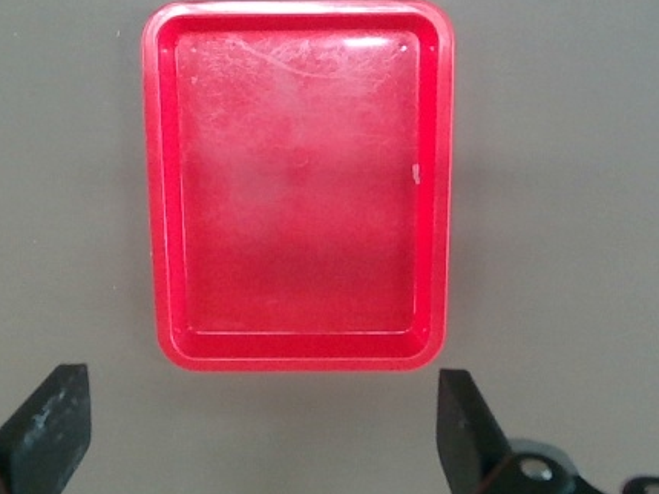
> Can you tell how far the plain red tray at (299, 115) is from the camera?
About 0.543 m from the camera.
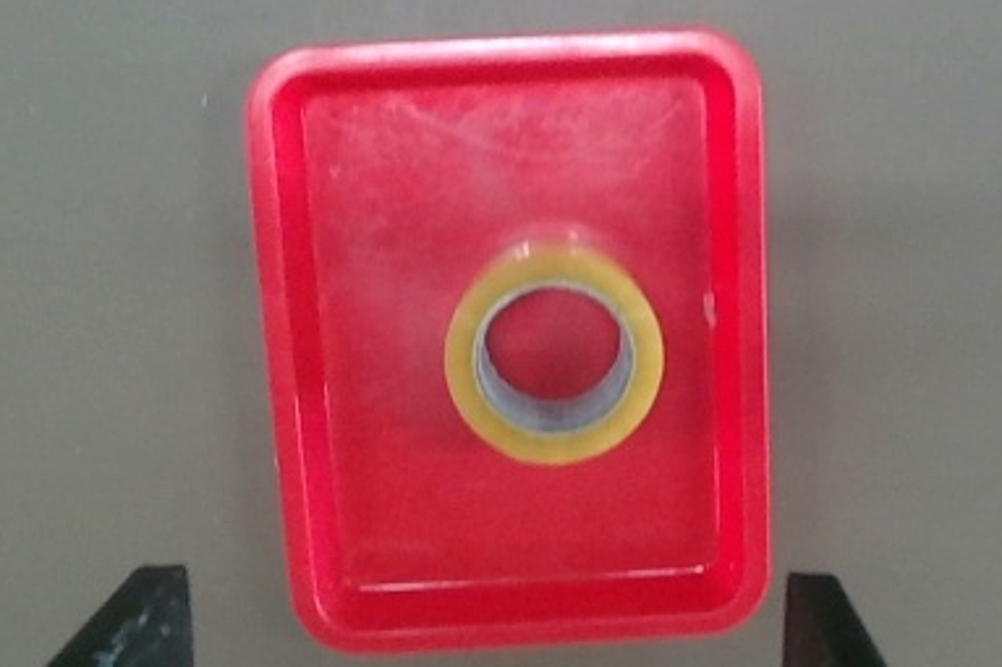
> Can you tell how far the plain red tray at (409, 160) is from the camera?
About 0.555 m from the camera.
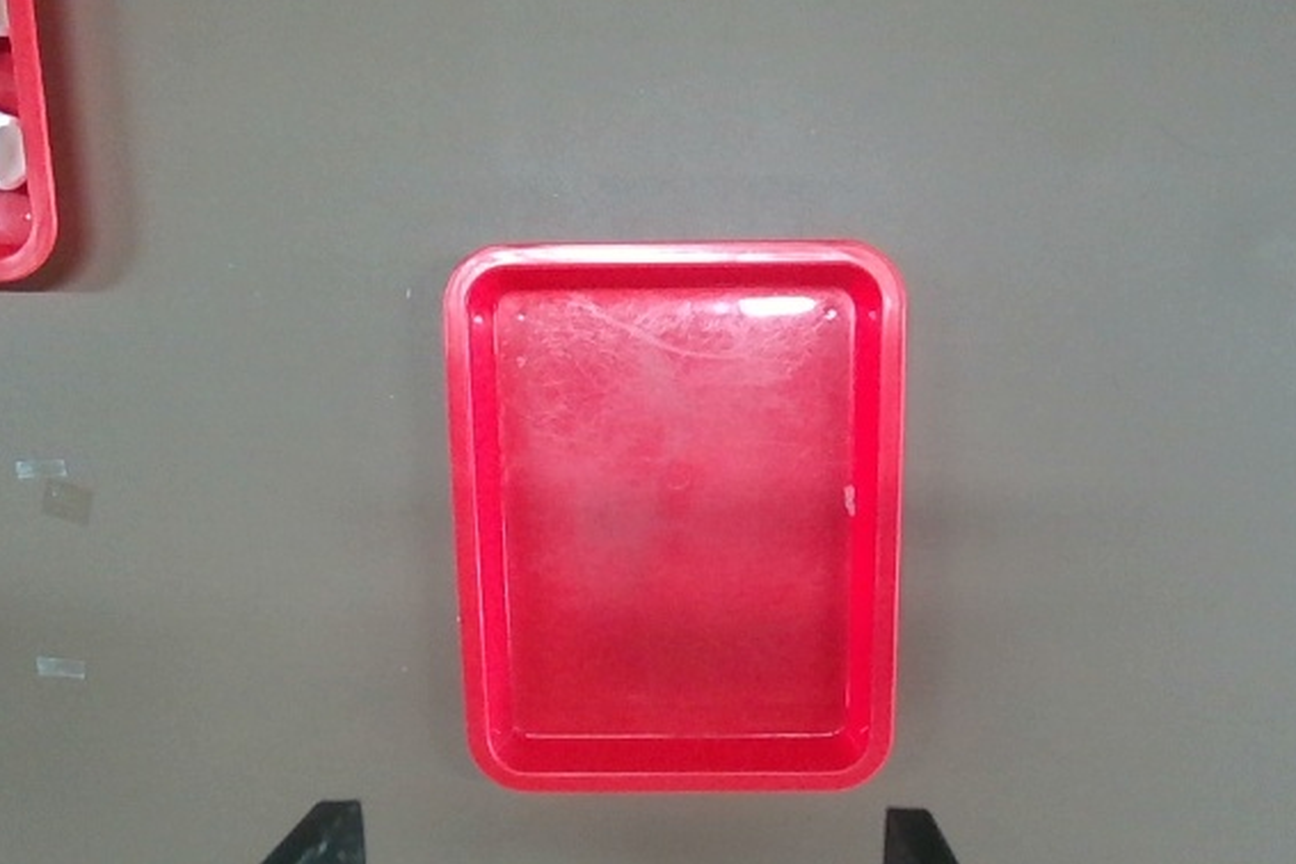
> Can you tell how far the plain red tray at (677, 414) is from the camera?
About 0.548 m from the camera.
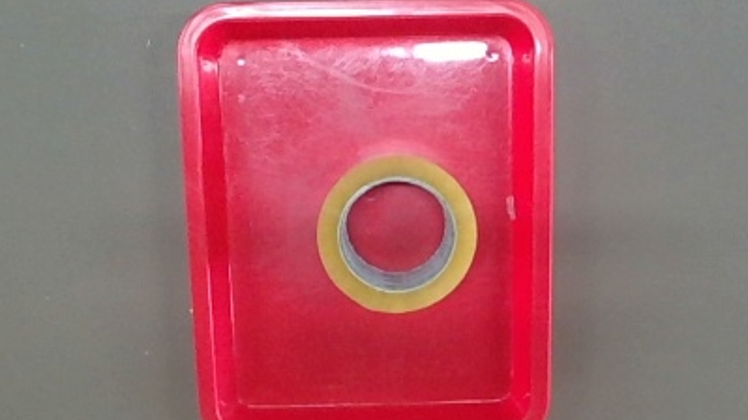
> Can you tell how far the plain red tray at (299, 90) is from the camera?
About 0.546 m from the camera.
